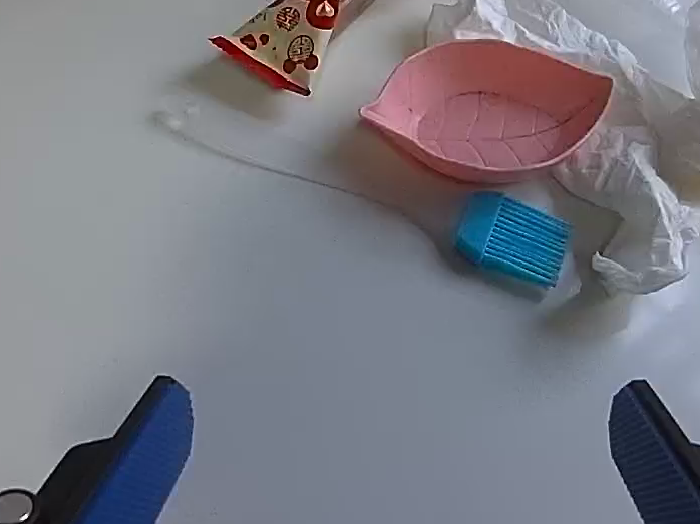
how wide would u say the pink leaf dish is
Answer in cm. ~7.8cm.
Estimate the camera's range to the red-printed wrapper. Answer in cm. ~23.4cm.
how far is the red-printed wrapper seen at 282,45 from the pink leaf dish seen at 477,108 in real life
Answer in cm. ~8.3cm.
